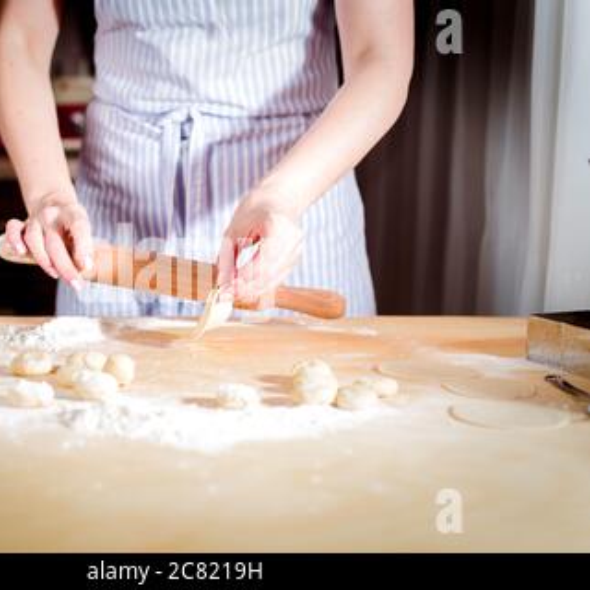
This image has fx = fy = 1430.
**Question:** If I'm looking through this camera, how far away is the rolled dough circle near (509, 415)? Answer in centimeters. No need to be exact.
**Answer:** 144

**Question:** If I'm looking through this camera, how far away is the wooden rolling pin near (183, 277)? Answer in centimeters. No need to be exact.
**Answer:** 168

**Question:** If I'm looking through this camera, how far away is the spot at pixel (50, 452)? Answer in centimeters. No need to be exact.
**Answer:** 133

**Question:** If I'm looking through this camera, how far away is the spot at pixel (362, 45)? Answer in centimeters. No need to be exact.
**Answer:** 194

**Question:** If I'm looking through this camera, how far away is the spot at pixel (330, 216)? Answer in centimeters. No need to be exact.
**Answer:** 207

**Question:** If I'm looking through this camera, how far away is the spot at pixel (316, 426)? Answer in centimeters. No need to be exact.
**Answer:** 140

